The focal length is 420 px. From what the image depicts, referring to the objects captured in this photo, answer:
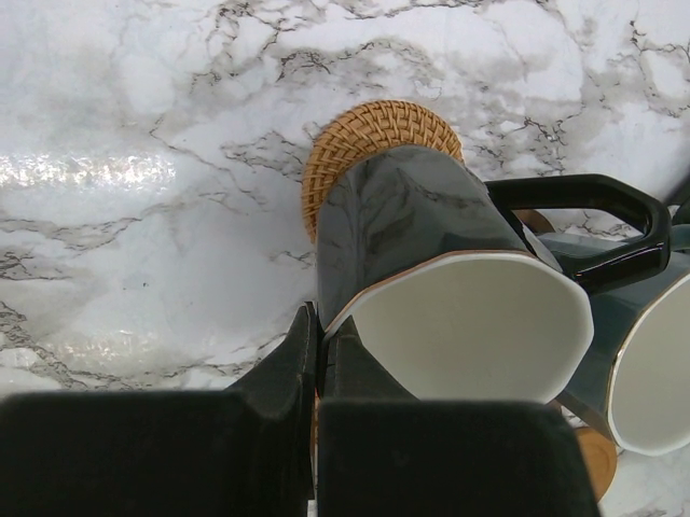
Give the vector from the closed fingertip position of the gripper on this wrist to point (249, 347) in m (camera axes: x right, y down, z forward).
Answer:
(-0.048, 0.027, 0.083)

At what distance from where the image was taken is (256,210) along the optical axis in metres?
0.214

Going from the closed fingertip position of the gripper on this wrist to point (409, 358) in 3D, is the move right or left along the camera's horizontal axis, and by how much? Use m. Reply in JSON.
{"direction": "right", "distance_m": 0.029}

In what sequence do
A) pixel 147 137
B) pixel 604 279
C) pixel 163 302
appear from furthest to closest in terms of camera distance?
pixel 163 302
pixel 147 137
pixel 604 279

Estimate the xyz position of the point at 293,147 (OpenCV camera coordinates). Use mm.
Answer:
(-27, -59, 212)

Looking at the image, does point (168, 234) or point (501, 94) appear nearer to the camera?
point (168, 234)

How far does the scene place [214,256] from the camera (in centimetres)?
21.4

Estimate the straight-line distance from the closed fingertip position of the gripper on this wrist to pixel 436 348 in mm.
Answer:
40

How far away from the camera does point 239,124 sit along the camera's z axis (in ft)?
0.661

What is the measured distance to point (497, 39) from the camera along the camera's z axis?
23.2 cm

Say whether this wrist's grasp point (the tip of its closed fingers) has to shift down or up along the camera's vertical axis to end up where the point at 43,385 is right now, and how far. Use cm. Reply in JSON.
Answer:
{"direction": "down", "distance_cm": 4.1}

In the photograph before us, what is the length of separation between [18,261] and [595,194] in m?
0.236

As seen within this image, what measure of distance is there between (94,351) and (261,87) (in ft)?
0.502

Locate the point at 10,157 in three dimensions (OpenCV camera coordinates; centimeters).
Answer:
(-14.3, -4.5, 17.7)

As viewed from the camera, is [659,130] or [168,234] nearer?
[168,234]

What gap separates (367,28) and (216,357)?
187 millimetres

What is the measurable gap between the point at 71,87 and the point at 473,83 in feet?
0.648

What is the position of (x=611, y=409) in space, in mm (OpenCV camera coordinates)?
(99, 55, 157)

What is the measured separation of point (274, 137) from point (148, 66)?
62 millimetres

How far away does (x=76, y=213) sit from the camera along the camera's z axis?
19.0 cm

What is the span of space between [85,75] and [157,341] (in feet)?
0.416

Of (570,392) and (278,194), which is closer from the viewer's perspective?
(570,392)

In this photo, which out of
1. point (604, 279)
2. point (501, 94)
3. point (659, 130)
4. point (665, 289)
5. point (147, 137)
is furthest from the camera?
point (659, 130)

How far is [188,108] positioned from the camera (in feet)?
0.633

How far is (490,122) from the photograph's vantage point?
0.798 feet

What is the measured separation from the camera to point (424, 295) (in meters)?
0.149

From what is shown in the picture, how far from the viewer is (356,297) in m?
0.108
